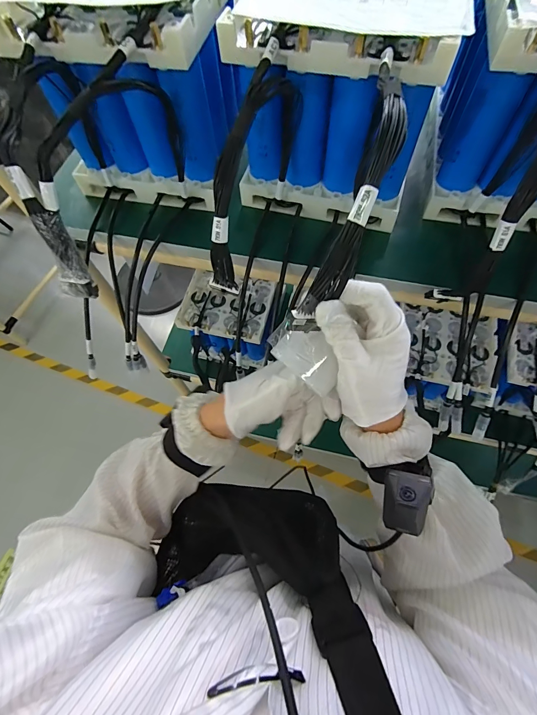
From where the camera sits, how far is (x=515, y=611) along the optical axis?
10.48 inches

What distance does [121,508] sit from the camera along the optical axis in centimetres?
34.0

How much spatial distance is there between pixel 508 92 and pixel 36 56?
0.37 m

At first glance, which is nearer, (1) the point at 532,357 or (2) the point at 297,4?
(2) the point at 297,4

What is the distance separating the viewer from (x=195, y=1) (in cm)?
26.2

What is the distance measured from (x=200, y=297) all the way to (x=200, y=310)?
1.16 inches

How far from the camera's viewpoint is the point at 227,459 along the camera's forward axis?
33.2 cm

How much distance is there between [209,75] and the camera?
0.30 meters

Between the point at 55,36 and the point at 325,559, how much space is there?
0.46m

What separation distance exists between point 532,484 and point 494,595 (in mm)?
849

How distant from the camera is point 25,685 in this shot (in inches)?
7.60

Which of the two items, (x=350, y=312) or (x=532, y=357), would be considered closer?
(x=350, y=312)

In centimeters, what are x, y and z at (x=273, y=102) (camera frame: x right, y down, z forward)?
(0.5, -22.3, 29.9)

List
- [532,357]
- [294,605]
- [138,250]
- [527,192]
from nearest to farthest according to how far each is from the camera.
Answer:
1. [527,192]
2. [294,605]
3. [138,250]
4. [532,357]

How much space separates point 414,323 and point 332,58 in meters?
0.47

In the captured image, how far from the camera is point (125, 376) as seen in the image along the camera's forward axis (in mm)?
1275

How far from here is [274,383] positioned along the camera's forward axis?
28.3 cm

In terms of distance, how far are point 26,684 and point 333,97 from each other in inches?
17.98

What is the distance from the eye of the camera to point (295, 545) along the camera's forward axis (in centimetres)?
28.8

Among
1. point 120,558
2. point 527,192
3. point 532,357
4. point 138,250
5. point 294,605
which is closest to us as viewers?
point 527,192

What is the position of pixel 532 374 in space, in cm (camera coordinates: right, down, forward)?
(43.6, 2.9, 56.7)

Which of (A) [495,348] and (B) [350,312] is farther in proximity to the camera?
(A) [495,348]

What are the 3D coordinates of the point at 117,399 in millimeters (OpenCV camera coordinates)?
(-628, 173, 1425)
